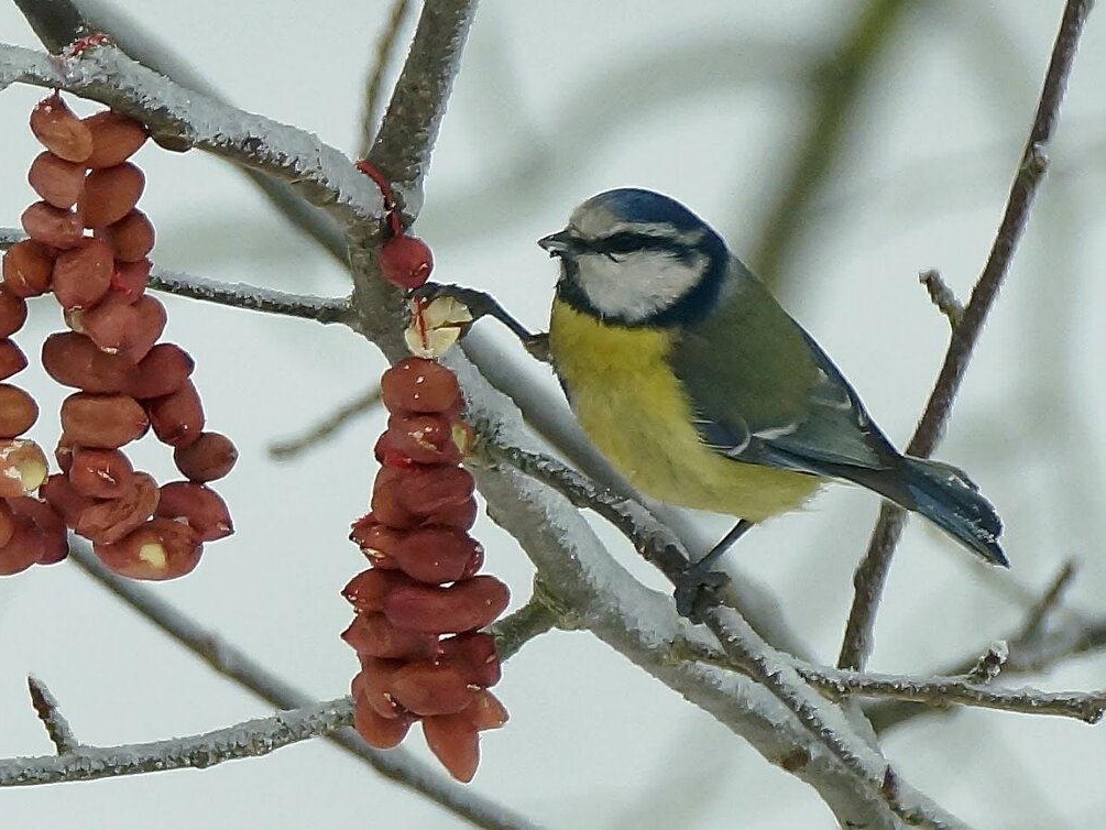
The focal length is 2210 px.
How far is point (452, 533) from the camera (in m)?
0.305
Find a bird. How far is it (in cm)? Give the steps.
Location: (721, 382)
Edges: (538, 243), (1006, 565)
Apparent size = √((1006 - 538)² + (565 - 243)²) = 568 px
Real size ≈ 11.0 cm
Distance from the camera = focal length · real size / apparent size = 2210 · 11.0 / 568 = 42.8 cm
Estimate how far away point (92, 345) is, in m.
0.289
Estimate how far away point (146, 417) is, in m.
0.292
